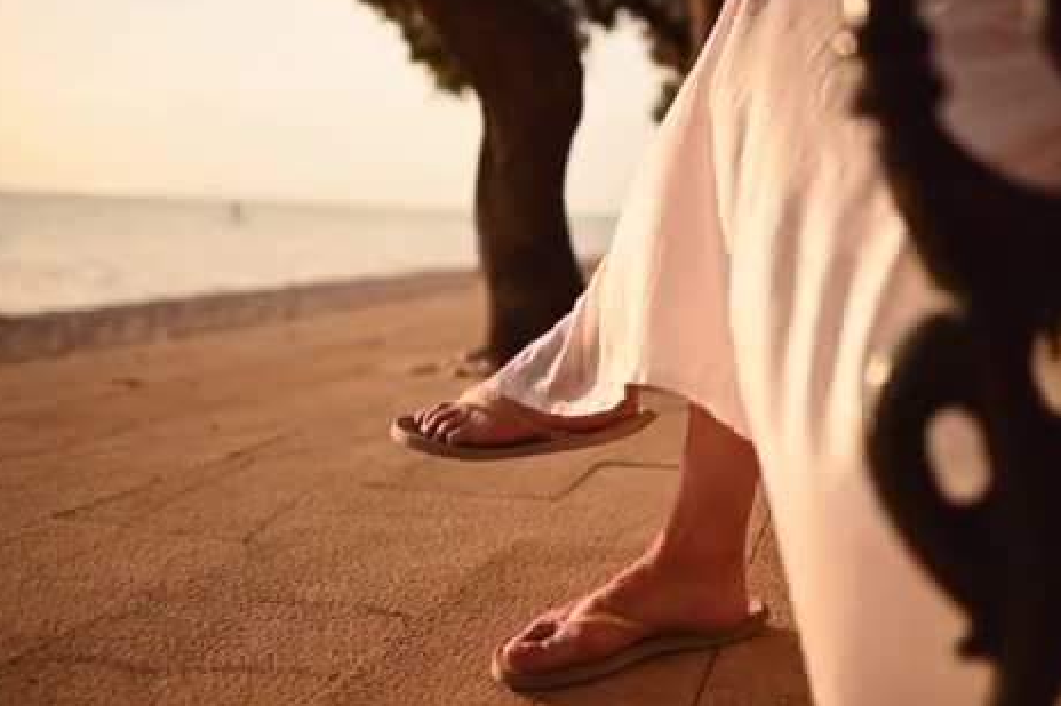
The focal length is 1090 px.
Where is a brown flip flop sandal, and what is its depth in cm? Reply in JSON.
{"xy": [627, 652], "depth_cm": 92.6}
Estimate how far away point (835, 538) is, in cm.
57.6
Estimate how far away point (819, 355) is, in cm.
60.5
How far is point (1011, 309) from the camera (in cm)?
40.8
